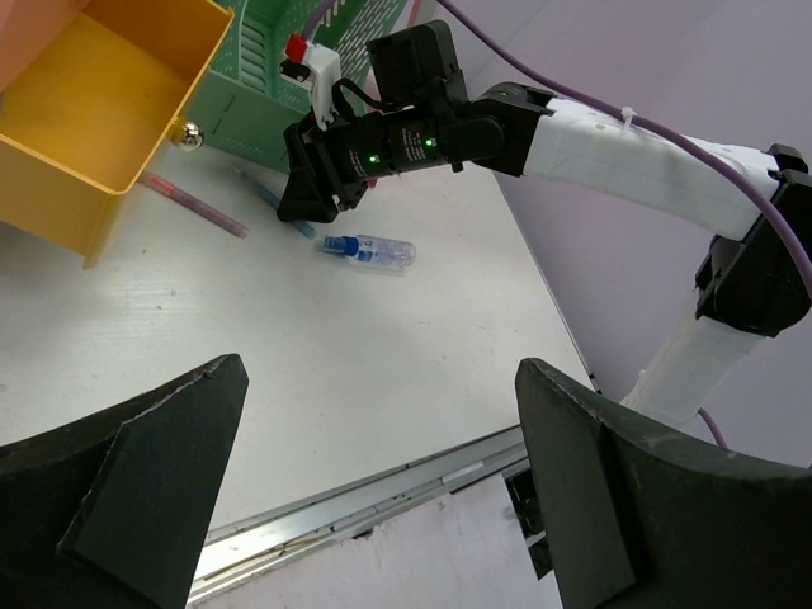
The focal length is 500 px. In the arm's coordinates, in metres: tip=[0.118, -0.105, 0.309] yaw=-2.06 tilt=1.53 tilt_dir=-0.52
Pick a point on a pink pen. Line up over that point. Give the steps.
Pink pen: pixel (241, 231)
Going straight down, the gripper lands at: (114, 534)
Offset right in the picture ≈ 0.026 m
Offset up in the picture ≈ 0.292 m
Picture right, in the arm's axes = (cos(yaw), sin(yaw)) = (cos(-2.06), sin(-2.06)) = (-0.470, -0.883)
Picture up, in the arm's axes = (-sin(yaw), cos(yaw)) = (0.883, -0.470)
Move = offset right · picture right + offset up · picture up = 0.026 · (-0.470, -0.883) + 0.292 · (0.883, -0.470) = (0.246, -0.160) m
New position = tip + move = (0.118, -0.105) + (0.246, -0.160) = (0.364, -0.265) m
Distance to move = √(0.246² + (-0.160)²) = 0.293 m
Lined up before the move (within 0.02 m)? 0.293 ≥ 0.02, so no
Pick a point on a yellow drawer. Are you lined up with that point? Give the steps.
Yellow drawer: pixel (89, 113)
Going straight down, the gripper lands at: (114, 534)
Offset right in the picture ≈ -0.125 m
Offset up in the picture ≈ 0.247 m
Picture right, in the arm's axes = (cos(yaw), sin(yaw)) = (cos(-2.06), sin(-2.06)) = (-0.470, -0.883)
Picture up, in the arm's axes = (-sin(yaw), cos(yaw)) = (0.883, -0.470)
Move = offset right · picture right + offset up · picture up = -0.125 · (-0.470, -0.883) + 0.247 · (0.883, -0.470) = (0.277, -0.006) m
New position = tip + move = (0.118, -0.105) + (0.277, -0.006) = (0.395, -0.111) m
Distance to move = √(0.277² + (-0.006)²) = 0.277 m
Lined up (within 0.02 m)? 0.277 ≥ 0.02, so no
